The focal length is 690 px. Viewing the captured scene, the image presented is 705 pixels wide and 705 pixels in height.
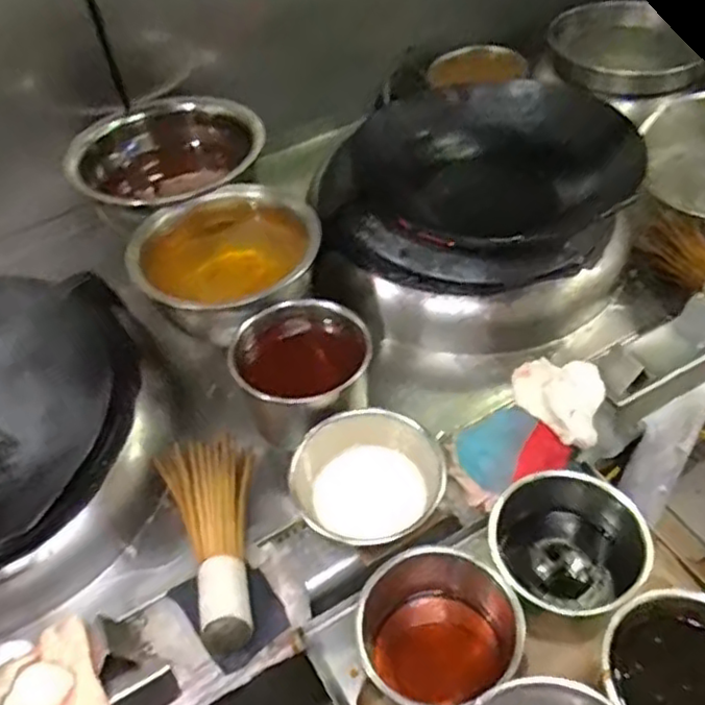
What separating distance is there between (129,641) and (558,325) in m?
0.722

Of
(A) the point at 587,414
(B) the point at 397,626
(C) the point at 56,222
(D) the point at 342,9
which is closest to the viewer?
(B) the point at 397,626

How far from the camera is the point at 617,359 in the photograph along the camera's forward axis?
0.895 meters

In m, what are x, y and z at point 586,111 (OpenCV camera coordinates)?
(0.462, -0.477, 1.360)

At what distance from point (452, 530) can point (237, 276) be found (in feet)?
1.524

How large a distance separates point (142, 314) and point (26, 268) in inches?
10.29

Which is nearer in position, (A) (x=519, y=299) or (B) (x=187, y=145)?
(A) (x=519, y=299)

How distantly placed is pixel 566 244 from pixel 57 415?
2.447 feet

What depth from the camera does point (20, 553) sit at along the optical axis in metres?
0.788

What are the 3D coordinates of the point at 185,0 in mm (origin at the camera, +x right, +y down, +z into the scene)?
(-323, -678, 1327)

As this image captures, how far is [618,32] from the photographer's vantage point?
54.60 inches

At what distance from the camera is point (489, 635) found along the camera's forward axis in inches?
28.48

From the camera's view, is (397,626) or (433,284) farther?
(433,284)

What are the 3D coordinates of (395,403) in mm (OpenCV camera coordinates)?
(63, 73, 995)

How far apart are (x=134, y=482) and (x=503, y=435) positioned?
0.477 meters

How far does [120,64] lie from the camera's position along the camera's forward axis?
4.307 feet

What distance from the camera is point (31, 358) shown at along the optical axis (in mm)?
925

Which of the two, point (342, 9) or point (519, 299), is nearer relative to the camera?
point (519, 299)

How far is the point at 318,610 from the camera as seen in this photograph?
0.764 metres

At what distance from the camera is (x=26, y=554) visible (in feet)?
2.598

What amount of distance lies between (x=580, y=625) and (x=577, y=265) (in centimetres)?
51.4

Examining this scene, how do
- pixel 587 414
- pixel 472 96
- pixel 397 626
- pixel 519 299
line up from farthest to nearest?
pixel 472 96 → pixel 519 299 → pixel 587 414 → pixel 397 626

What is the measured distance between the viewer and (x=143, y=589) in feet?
2.798
